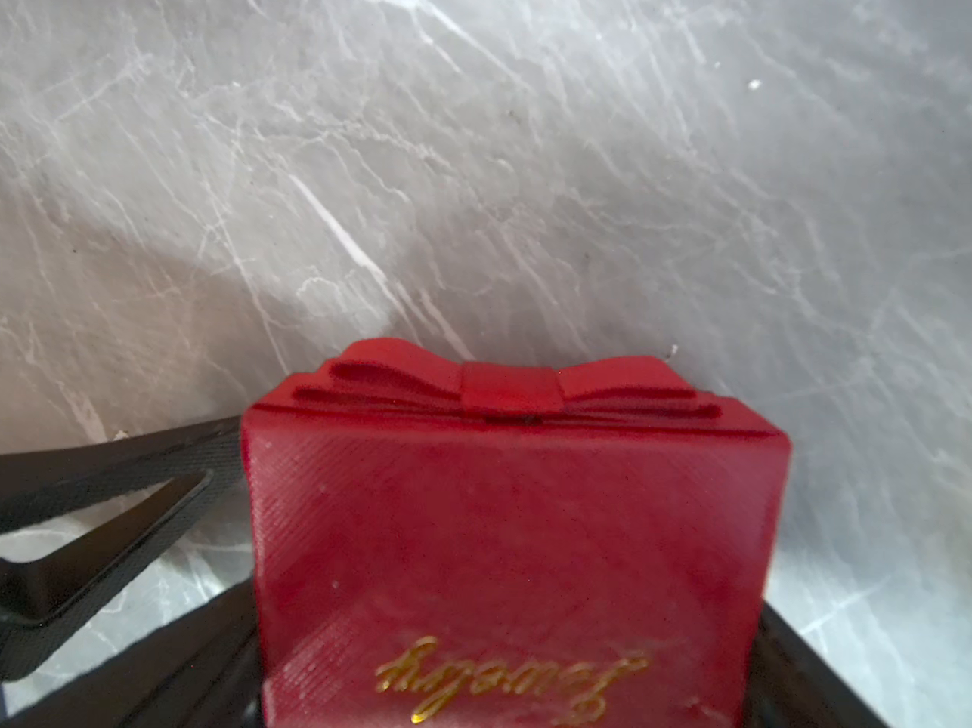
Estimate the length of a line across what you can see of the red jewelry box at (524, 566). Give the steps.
True size ≈ 8.1 cm
Edge pixels: (256, 566), (766, 566)
Apparent size = 766 - 256 = 510 px
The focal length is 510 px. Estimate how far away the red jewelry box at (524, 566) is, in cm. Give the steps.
Distance = focal length * true size / apparent size = 510 * 8.1 / 510 = 8.1 cm
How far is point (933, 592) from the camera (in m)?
0.11
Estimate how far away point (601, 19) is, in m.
0.10
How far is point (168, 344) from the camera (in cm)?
13.8
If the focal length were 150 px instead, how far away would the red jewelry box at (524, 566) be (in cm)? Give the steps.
Distance = focal length * true size / apparent size = 150 * 8.1 / 510 = 2.4 cm
